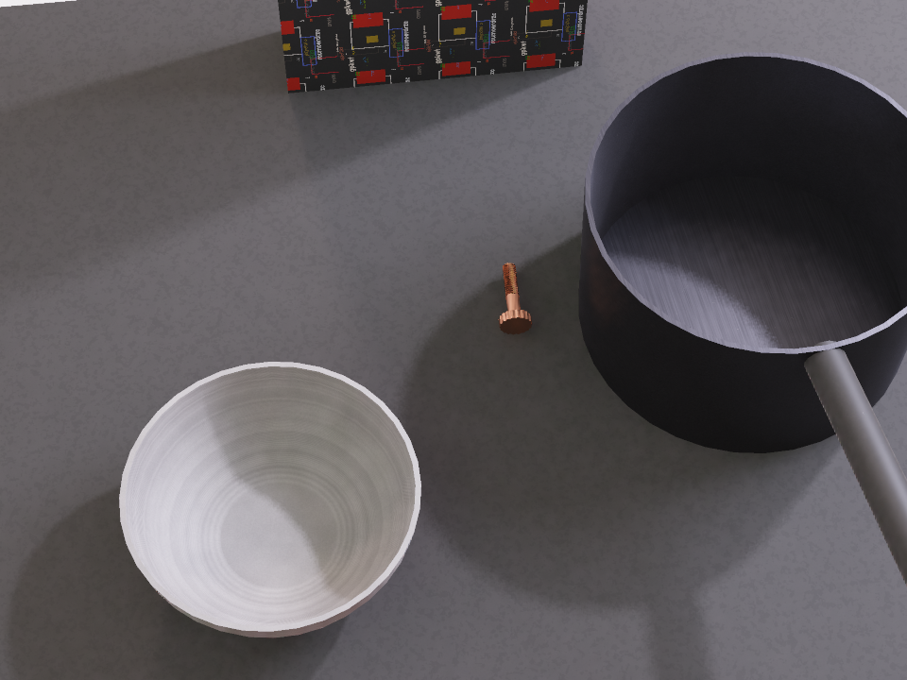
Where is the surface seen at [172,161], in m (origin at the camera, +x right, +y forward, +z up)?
(-0.174, 1.217, 0.111)

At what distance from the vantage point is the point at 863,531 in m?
1.086

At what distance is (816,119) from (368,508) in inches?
13.66

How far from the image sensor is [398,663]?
41.13 inches

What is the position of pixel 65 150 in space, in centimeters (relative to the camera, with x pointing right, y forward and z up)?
(-24.1, 122.1, 11.8)

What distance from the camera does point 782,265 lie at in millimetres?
1172

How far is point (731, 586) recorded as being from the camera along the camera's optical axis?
3.505 ft

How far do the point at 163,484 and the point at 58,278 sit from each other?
0.564ft

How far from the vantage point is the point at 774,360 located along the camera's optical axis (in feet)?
3.339

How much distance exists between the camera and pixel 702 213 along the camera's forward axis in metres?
1.192

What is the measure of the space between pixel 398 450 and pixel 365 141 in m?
0.247

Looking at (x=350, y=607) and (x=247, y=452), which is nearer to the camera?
(x=350, y=607)

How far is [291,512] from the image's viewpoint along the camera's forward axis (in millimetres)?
1087

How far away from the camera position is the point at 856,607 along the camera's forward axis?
1.062 m

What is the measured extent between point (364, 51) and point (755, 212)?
261mm

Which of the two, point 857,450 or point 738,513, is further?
point 738,513

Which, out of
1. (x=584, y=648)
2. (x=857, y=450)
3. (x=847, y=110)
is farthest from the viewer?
(x=847, y=110)
